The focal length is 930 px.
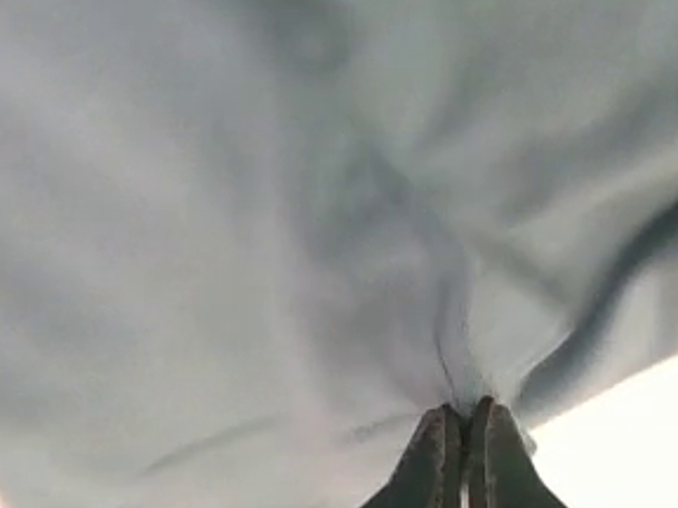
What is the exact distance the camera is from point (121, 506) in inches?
10.97

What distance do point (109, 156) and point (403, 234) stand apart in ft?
0.211

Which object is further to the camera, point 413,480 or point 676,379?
point 676,379

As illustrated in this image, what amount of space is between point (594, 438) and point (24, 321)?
0.145 m

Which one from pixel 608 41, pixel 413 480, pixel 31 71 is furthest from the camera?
pixel 31 71

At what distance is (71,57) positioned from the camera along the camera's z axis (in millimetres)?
194

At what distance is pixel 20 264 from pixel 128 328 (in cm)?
2.8

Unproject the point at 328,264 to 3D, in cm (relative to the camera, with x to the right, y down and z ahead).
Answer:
(-0.2, 0.3, 21.6)

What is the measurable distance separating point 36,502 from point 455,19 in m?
0.195

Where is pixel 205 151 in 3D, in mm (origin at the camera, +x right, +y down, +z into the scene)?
(-27, -21, 201)

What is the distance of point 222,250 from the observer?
0.705 feet

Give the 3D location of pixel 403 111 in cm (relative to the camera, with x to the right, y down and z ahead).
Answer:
(1.4, -2.9, 19.4)

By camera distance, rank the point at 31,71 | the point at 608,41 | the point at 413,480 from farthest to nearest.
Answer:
the point at 31,71 > the point at 608,41 > the point at 413,480

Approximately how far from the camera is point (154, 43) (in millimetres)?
190

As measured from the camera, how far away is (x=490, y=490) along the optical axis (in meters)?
0.101

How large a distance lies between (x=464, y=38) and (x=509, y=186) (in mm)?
32

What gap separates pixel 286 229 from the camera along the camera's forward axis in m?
0.211

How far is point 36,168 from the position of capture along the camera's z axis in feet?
0.689

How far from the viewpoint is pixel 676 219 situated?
0.184m

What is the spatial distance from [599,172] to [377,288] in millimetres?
60

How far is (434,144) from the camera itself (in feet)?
0.641

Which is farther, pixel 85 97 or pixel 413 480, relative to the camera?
pixel 85 97

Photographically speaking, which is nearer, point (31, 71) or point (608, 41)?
point (608, 41)
